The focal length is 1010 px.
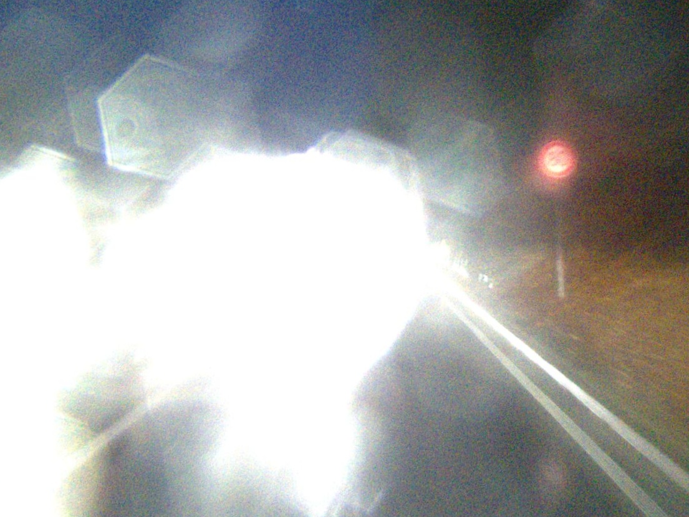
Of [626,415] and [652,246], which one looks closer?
[626,415]

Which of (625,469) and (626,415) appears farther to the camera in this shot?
(626,415)

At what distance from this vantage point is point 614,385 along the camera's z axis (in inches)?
360

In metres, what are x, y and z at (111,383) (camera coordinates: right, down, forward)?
(-2.06, 1.05, 9.11)

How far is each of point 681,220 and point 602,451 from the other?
10177 millimetres

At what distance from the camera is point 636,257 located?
16709 mm

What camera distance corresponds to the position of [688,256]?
1372 cm

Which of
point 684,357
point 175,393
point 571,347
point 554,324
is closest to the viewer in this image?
point 175,393

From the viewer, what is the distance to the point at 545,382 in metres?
9.55

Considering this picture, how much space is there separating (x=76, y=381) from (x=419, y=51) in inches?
1096

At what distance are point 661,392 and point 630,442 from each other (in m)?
1.66

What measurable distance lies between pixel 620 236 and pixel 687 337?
9495 mm

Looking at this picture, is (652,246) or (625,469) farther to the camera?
(652,246)

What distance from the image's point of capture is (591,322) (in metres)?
14.0

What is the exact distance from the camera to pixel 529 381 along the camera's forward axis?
9967mm

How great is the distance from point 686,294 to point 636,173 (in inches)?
371

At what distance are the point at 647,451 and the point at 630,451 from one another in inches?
4.5

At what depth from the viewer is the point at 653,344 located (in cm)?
1092

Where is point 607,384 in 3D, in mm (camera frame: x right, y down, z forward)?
(2362, 1082, 8962)

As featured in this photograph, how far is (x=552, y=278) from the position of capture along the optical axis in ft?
63.8

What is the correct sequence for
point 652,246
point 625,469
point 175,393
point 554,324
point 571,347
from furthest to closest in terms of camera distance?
point 652,246 > point 554,324 > point 571,347 > point 175,393 > point 625,469

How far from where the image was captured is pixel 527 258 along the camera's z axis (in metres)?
21.4

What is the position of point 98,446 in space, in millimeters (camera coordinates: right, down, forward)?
(-1658, 1211, 6962)
